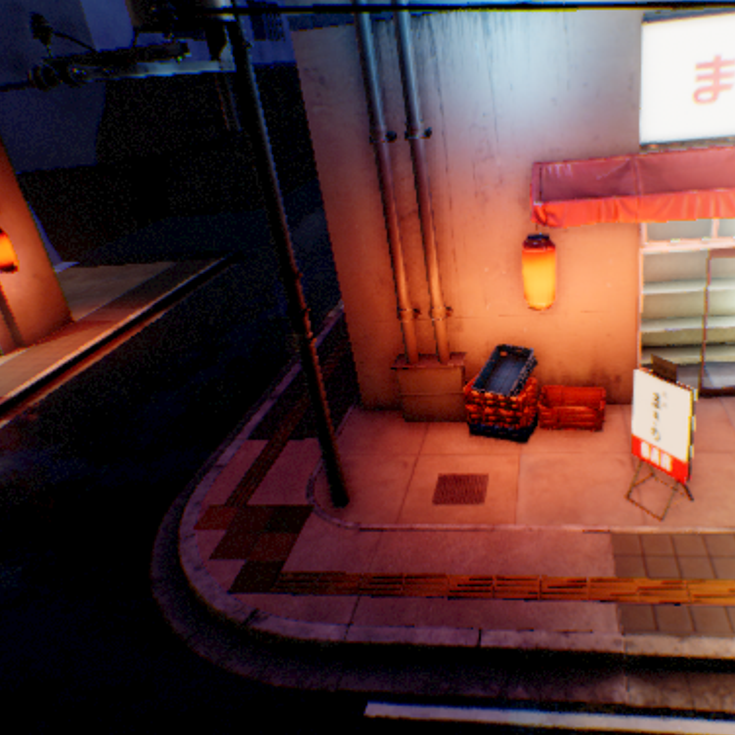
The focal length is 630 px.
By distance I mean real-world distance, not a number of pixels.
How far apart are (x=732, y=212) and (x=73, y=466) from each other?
10.6 metres

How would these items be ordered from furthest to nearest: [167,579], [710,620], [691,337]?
1. [691,337]
2. [167,579]
3. [710,620]

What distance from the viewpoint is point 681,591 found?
603 centimetres

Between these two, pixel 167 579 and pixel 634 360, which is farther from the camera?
pixel 634 360

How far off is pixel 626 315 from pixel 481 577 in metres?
4.41

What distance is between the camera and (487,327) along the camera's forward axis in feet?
30.7

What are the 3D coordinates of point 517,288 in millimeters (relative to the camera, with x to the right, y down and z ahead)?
(2234, -1158, 8955)

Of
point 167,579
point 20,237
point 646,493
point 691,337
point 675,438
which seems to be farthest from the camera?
point 20,237

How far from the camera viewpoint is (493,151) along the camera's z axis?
820cm

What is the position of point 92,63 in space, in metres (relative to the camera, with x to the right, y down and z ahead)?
(-1.84, -2.09, 4.60)

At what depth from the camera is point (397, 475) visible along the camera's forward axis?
8.77 metres

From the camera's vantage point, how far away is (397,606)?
6.67 meters

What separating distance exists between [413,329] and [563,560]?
4.05 metres

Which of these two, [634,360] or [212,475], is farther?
[212,475]

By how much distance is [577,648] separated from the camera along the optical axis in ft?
18.8

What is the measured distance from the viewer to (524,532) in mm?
7257

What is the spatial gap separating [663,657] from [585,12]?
718 centimetres

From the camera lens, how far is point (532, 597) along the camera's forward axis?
637cm

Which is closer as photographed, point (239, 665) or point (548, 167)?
point (239, 665)

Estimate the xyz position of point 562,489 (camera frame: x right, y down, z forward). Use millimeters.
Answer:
(2542, 1587, 7818)

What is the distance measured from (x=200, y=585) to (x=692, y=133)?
8.27 meters

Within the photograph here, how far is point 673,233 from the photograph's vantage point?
9.72 metres

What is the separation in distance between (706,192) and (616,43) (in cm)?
216
